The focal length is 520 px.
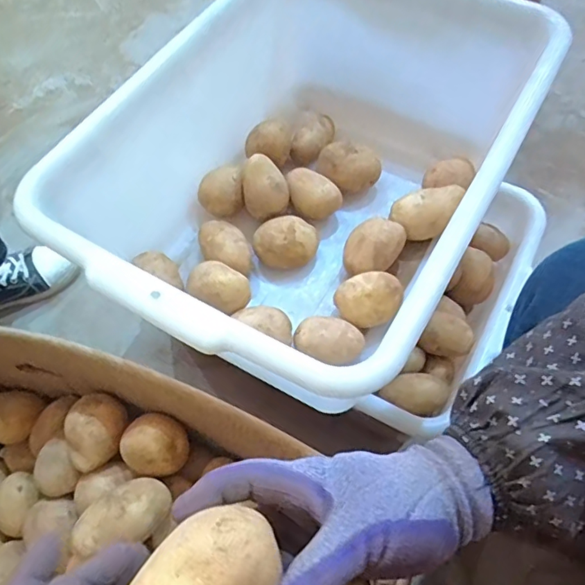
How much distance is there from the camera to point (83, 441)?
0.476 metres

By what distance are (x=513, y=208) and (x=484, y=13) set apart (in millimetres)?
251

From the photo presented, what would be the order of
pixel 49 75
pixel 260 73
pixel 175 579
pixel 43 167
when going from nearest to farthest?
pixel 175 579, pixel 43 167, pixel 260 73, pixel 49 75

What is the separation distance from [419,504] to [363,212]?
1.585ft

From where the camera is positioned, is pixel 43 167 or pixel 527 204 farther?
pixel 527 204

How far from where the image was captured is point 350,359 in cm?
55.2

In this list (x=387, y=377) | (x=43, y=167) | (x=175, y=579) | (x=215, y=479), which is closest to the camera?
(x=175, y=579)

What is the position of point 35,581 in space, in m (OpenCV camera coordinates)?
(-0.136, 0.153, 0.272)

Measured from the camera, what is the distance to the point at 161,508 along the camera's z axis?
447 mm

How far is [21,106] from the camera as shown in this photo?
3.754 feet

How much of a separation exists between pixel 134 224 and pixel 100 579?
0.397 metres

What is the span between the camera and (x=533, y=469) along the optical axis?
25.3 centimetres

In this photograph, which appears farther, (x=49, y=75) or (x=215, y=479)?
(x=49, y=75)

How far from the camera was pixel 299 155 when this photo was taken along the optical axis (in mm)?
714

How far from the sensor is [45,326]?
903mm

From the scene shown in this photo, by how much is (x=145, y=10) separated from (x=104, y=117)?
3.236ft

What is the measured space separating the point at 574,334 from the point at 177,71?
0.482 m

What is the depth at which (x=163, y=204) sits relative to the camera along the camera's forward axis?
631 millimetres

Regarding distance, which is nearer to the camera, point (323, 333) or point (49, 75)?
point (323, 333)

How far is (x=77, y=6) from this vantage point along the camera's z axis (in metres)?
1.318

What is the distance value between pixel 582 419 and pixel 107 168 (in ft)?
1.576

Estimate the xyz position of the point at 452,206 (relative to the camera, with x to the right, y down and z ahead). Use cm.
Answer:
(19.2, -10.3, 61.9)

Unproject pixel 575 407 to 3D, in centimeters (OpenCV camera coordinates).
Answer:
(14.1, 5.7, 25.7)
